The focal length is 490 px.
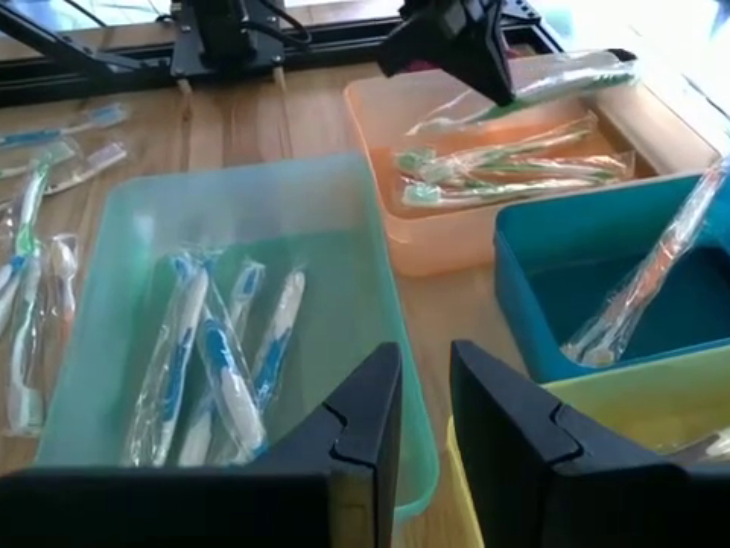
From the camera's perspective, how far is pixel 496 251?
1.041 feet

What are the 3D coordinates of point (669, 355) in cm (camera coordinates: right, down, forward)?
(15.5, 4.1, 24.3)

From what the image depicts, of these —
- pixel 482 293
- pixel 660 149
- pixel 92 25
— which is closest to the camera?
pixel 482 293

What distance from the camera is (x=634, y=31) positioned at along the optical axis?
7.799 ft

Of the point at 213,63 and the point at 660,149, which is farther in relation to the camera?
the point at 213,63

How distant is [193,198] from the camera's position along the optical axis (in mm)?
376

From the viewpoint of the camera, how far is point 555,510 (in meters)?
0.055

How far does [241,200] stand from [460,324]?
0.189 metres

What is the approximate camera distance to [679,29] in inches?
92.77

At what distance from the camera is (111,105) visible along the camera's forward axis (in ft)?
1.741

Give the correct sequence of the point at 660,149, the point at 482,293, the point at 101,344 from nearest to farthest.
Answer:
1. the point at 101,344
2. the point at 482,293
3. the point at 660,149

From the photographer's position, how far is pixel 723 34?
7.547ft

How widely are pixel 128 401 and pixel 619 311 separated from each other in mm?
316

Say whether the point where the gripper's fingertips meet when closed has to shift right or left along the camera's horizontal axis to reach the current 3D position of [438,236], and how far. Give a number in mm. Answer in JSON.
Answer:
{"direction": "right", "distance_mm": 36}

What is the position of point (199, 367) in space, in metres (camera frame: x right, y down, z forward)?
(-0.105, 0.060, 0.318)

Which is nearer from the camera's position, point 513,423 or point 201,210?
point 513,423

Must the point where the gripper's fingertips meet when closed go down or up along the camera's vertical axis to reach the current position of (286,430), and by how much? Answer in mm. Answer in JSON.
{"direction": "down", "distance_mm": 75}

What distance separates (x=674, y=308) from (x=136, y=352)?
37.1 cm

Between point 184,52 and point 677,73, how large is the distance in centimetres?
228.6

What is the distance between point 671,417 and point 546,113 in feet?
1.019

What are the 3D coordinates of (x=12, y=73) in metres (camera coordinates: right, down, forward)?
(-0.404, -0.230, 0.576)

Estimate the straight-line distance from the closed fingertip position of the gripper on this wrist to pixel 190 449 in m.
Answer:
0.227

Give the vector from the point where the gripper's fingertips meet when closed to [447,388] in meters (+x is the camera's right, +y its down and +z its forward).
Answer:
(0.038, 0.054, 0.202)

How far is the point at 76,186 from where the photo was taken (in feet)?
1.514

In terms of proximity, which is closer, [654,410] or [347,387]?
[347,387]

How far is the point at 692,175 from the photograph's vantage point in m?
0.329

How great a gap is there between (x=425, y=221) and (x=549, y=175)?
0.168m
